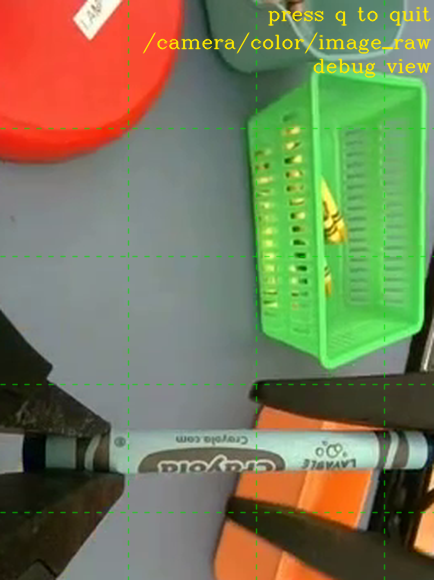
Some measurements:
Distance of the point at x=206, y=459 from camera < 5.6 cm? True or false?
False
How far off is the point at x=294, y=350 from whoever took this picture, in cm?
35.6 cm
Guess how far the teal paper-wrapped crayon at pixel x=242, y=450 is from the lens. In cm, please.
10.1 cm
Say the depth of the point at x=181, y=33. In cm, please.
25.8 cm
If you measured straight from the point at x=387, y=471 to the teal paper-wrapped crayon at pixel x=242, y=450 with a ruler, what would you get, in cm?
38.2 cm
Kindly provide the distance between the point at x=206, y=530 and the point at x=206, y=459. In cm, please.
23.5 cm
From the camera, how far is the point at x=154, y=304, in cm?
27.7 cm
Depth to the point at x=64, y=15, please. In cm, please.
21.4 cm
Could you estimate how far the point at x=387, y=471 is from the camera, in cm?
43.5 cm
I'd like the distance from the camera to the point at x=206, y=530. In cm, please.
30.5 cm
